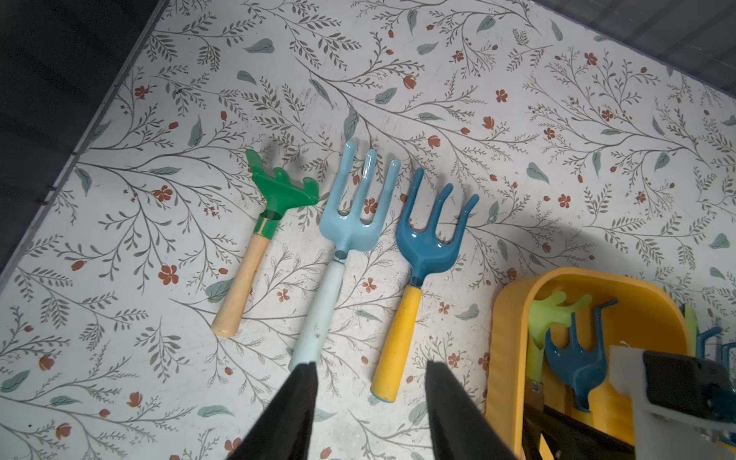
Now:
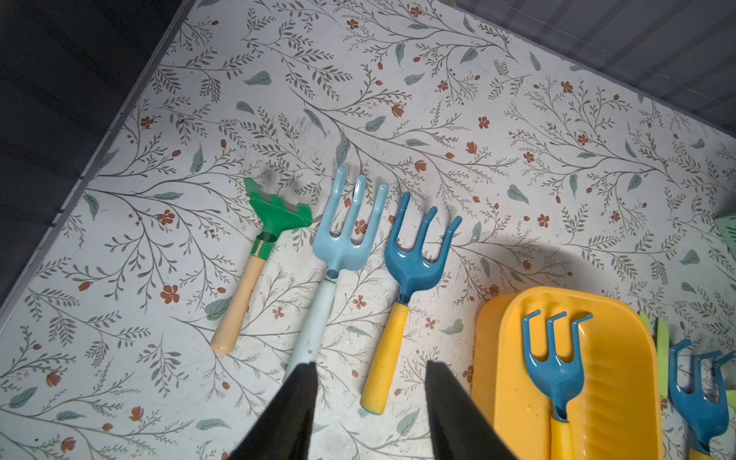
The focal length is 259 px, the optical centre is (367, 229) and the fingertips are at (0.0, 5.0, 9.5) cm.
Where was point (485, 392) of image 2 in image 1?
[504, 379]
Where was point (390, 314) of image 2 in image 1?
[402, 298]
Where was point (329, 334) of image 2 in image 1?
[337, 318]
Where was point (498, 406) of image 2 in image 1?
[518, 394]
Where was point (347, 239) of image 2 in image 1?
[356, 218]
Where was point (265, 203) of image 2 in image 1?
[269, 179]
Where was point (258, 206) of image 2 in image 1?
[262, 183]
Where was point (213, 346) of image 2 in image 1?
[215, 329]
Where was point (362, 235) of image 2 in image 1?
[372, 214]
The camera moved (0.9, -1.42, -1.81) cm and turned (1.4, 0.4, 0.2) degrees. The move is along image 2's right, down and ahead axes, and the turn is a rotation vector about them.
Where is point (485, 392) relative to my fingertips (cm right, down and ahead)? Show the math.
Same point in image 1: (504, 379)
Lens distortion: small
Corrected for the turn = (504, 379) rotated by (-1.4, -0.4, -0.2) degrees = (504, 387)
Disparity in x = 504 - 485 = 19 px
Pixels from centre = 504 - 367 = 137 px
Depth = (focal length × move right - pixels from centre × move ahead) / disparity = (259 × 0.9 - 137 × (-1.81)) / 19 = (233.1 - (-247.97)) / 19 = 481.07 / 19 = 25.3 cm
Right of the camera ≈ 11.6 cm
Down from the camera ≈ 14.9 cm
From the fingertips = (right, down, depth) - fingertips = (11.6, 14.9, 25.3) - (0.0, 5.0, 9.5) = (11.6, 9.9, 15.8) cm
Would closing now pinch that exact spot? no
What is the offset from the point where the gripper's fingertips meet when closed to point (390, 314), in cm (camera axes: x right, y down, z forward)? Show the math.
Same point in image 1: (402, 298)
Lens distortion: small
Corrected for the turn = (402, 298) rotated by (-1.4, -0.4, -0.2) degrees = (401, 305)
Disparity in x = 401 - 390 = 11 px
Pixels from centre = 401 - 367 = 34 px
Depth = (focal length × move right - pixels from centre × move ahead) / disparity = (259 × 0.9 - 34 × (-1.81)) / 11 = (233.1 - (-61.54)) / 11 = 294.64 / 11 = 26.8 cm
Right of the camera ≈ 2.4 cm
Down from the camera ≈ 8.2 cm
From the fingertips = (right, down, depth) - fingertips = (2.4, 8.2, 26.8) - (0.0, 5.0, 9.5) = (2.4, 3.2, 17.3) cm
Would closing now pinch that exact spot? no
